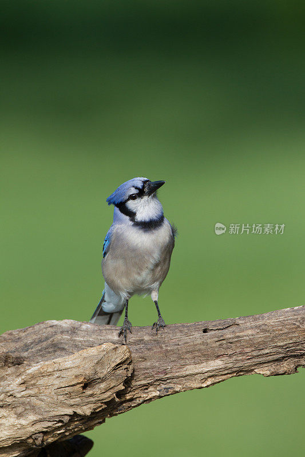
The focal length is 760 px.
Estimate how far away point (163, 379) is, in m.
0.80
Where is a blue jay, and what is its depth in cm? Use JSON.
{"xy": [134, 252], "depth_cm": 90.8}
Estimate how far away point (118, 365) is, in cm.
75.9
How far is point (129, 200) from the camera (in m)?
0.91
